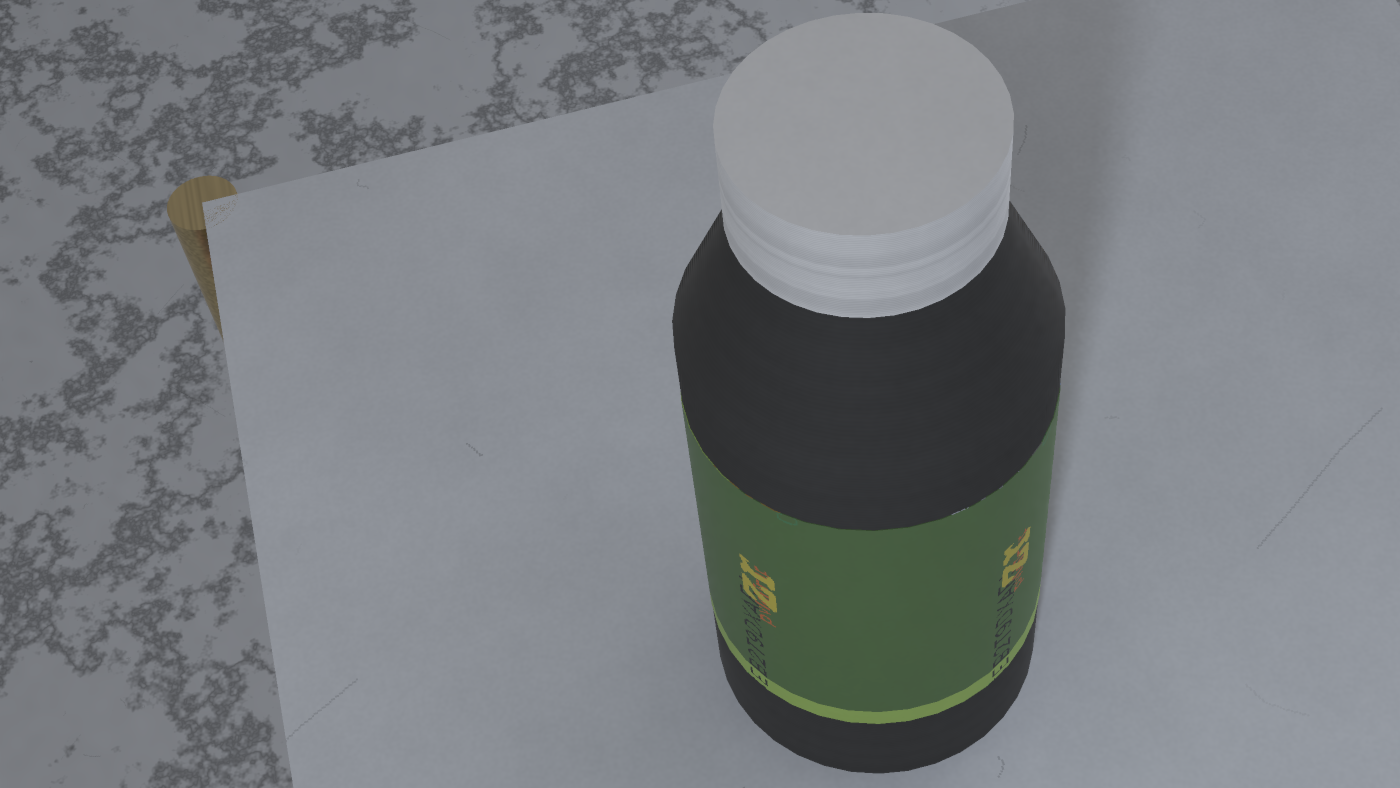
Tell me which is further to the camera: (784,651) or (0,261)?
(0,261)

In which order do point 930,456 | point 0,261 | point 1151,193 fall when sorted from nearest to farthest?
point 930,456 → point 1151,193 → point 0,261

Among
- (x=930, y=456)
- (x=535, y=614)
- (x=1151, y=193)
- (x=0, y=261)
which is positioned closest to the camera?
(x=930, y=456)

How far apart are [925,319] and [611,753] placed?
0.099 metres

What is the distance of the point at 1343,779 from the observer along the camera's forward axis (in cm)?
27.8

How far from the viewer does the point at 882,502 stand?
0.229 metres

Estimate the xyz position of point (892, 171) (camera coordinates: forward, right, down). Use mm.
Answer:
(208, 19, -22)

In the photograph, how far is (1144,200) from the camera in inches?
13.29

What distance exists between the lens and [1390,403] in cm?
31.2

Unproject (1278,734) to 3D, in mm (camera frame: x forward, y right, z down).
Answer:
(283, 77, 45)

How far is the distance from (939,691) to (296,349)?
0.404ft

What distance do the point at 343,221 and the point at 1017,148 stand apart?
0.364 ft

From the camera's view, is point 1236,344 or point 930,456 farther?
point 1236,344

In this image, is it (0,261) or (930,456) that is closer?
(930,456)

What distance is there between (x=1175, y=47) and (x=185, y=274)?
179.3cm

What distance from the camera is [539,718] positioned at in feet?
0.961

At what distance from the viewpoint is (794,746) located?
285 mm

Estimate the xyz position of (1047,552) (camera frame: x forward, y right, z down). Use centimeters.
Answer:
(30.2, 4.9, 2.3)

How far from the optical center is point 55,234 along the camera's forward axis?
209.5 cm

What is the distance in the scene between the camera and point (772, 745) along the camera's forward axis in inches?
11.33

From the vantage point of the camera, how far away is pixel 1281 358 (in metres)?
0.318

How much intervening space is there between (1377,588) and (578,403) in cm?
11.9
